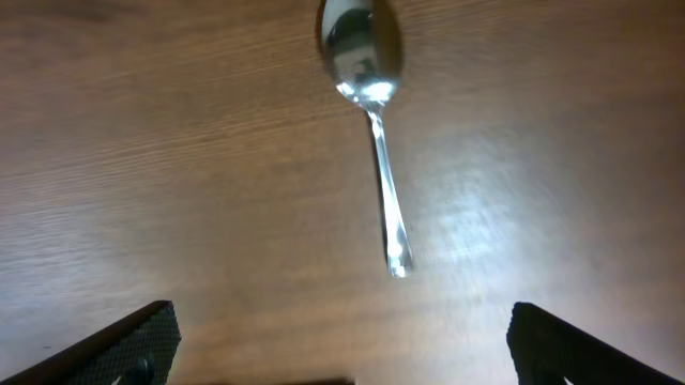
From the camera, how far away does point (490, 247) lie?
0.240 m

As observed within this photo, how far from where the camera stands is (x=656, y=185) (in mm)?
216

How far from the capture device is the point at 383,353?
0.293 m

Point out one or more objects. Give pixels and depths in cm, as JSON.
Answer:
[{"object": "metal spoon", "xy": [365, 66], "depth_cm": 17.9}]

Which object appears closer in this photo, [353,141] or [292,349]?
[353,141]

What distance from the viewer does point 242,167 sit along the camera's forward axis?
21.7 cm

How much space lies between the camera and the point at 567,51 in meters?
0.182

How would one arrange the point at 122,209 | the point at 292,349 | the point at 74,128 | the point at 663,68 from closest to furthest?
the point at 663,68
the point at 74,128
the point at 122,209
the point at 292,349

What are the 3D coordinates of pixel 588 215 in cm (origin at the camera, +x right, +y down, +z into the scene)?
(16.4, 1.6, 22.7)

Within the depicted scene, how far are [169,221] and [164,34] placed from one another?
4.73 inches

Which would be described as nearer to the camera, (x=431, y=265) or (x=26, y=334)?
(x=431, y=265)

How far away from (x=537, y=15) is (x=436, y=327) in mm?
225

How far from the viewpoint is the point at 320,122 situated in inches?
7.97

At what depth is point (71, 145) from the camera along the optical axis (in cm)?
21.3

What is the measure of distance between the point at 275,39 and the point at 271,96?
0.100ft

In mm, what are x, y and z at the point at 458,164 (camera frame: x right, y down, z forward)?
(73, -17, 213)

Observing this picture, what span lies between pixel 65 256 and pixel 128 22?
18.0 cm

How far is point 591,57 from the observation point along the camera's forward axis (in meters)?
0.183
